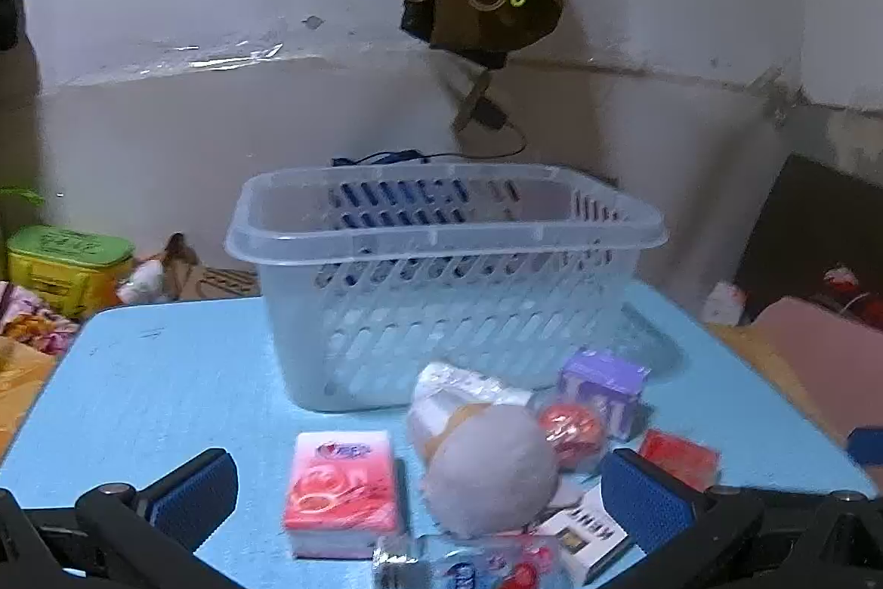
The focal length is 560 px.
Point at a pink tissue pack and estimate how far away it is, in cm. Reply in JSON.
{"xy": [341, 503], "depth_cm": 25.6}
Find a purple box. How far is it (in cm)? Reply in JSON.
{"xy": [600, 381], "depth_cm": 33.8}
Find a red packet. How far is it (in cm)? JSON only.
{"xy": [693, 463], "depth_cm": 28.7}
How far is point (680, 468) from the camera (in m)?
0.283
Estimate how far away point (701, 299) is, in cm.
135.5
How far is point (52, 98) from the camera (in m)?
0.951
